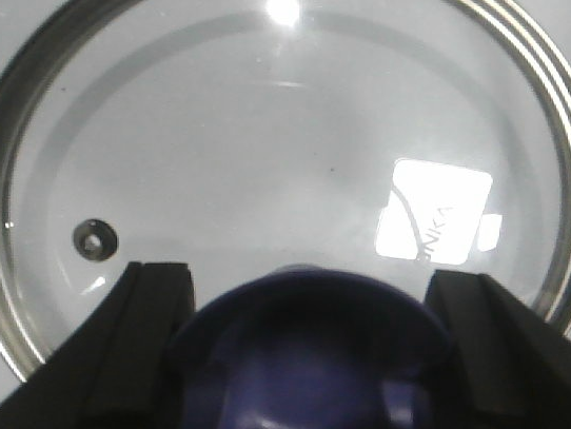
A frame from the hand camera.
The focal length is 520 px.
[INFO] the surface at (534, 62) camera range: 15.0cm
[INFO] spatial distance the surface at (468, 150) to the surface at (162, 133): 9.4cm
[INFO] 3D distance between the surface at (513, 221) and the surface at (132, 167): 12.3cm
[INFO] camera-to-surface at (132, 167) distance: 15.5cm
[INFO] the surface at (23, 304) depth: 17.0cm
